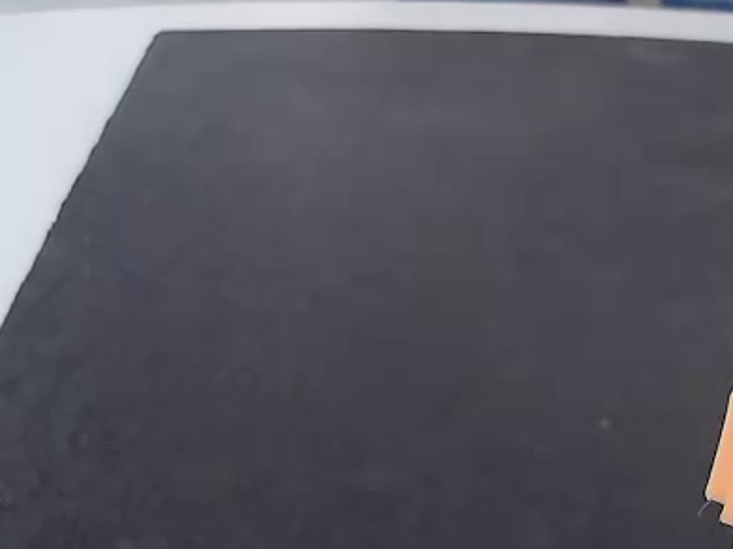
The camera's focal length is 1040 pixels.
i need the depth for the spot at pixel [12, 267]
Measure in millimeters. approximately 562 mm
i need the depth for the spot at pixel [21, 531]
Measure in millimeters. approximately 372 mm
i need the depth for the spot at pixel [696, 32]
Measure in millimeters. approximately 987 mm
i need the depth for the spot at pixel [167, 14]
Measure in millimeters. approximately 1005 mm
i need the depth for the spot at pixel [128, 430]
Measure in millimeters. approximately 431 mm
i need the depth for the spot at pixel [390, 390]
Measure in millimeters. approximately 460 mm
